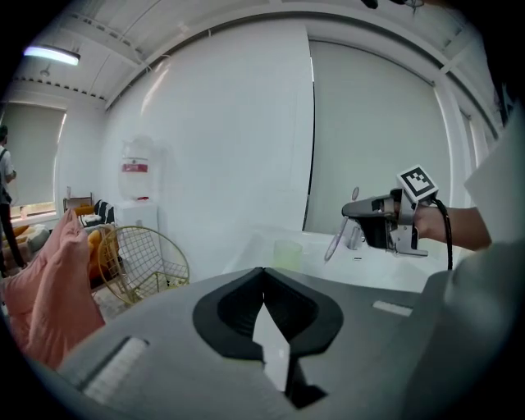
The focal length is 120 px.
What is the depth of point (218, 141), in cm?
65.6
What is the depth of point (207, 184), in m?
0.70
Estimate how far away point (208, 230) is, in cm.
73.3
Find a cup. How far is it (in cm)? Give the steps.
Location: (287, 253)
Opposite edges: (273, 252), (301, 256)
Size in the image = √((301 − 273)² + (256 − 252)²) = 28 px
True size ≈ 7.6 cm
Depth = focal length × true size / size in the image = 120 × 7.6 / 28 = 32.6 cm
